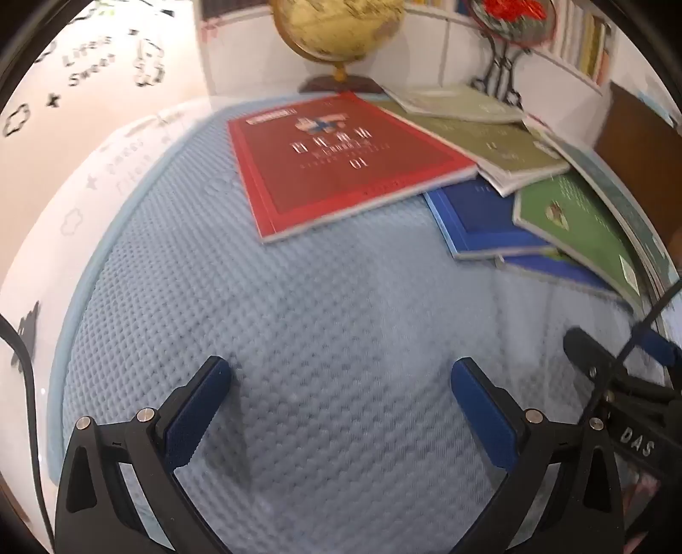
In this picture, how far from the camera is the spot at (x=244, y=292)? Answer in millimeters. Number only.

102

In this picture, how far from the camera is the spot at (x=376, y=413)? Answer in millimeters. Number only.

76

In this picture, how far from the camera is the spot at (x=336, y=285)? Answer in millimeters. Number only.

104

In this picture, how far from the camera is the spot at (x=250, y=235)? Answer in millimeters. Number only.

121

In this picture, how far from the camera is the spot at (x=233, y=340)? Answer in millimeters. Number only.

90

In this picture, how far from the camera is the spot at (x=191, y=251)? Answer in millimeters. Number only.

117

